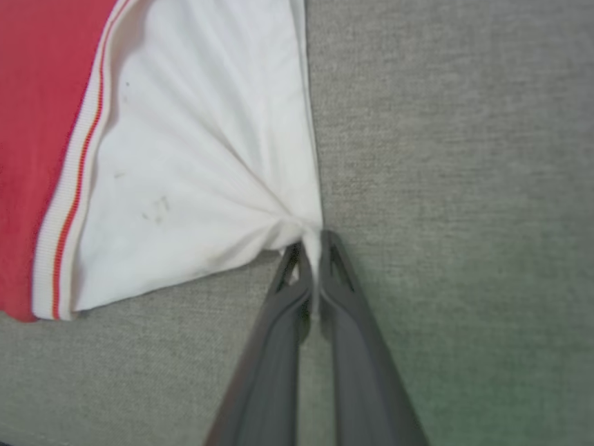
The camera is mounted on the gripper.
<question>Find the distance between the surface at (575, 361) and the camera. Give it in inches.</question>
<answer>approximately 3.5 inches</answer>
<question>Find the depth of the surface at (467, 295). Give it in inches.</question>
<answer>approximately 3.9 inches</answer>
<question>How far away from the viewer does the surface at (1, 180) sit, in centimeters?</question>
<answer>approximately 16.9 centimeters</answer>
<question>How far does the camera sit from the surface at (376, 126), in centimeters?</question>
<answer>approximately 11.0 centimeters</answer>
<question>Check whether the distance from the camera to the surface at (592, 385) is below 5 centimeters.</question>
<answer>nope</answer>
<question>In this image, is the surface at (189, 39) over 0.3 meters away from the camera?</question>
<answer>nope</answer>
